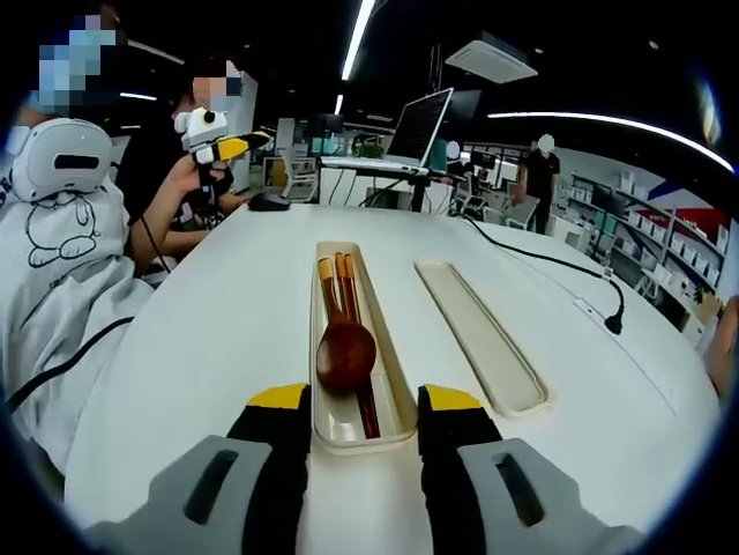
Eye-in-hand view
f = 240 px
### What's the depth of point x=350, y=367 in this frame in centimetres?
about 13.2 centimetres

### Okay, point x=328, y=340 versus point x=326, y=128: which one's closer to the camera?
point x=328, y=340

### Please give distance of point x=188, y=272 from point x=328, y=340. Give it in centimetres.
about 20.7 centimetres

### Compute the depth of point x=188, y=272 in camera coordinates. Give it in centimetres.
about 23.1 centimetres

### What is the depth value of point x=180, y=194 in centimetres?
about 32.3 centimetres

